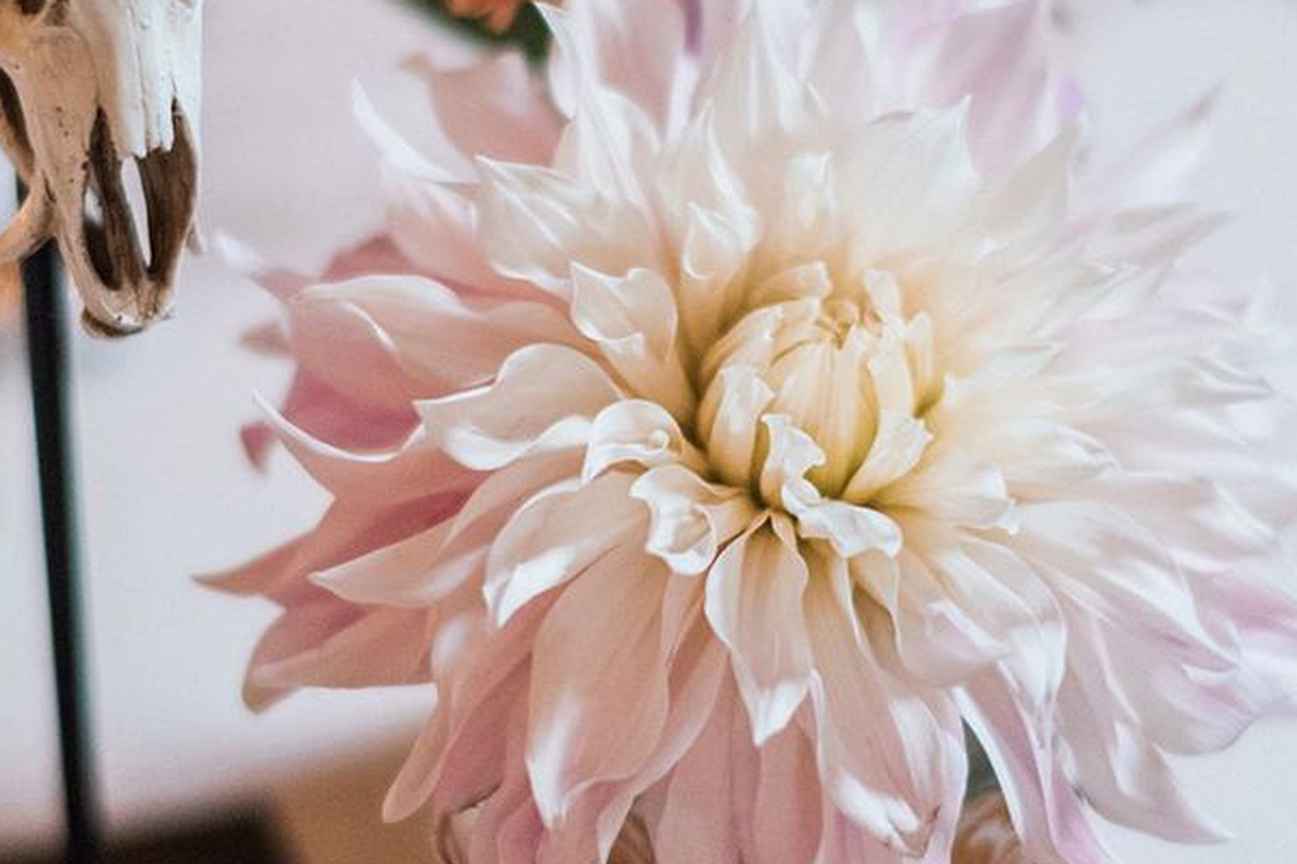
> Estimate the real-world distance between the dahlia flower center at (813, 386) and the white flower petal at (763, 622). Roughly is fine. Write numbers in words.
thirty-four millimetres
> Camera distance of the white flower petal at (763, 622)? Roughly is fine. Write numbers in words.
three hundred eighty-eight millimetres
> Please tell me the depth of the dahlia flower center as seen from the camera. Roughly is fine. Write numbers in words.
three hundred ninety-nine millimetres
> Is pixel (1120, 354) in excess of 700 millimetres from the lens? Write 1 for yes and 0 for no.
0
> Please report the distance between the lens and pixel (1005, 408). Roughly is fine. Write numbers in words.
four hundred five millimetres
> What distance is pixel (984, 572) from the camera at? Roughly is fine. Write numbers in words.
three hundred ninety-one millimetres
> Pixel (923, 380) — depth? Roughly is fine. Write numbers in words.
four hundred seven millimetres
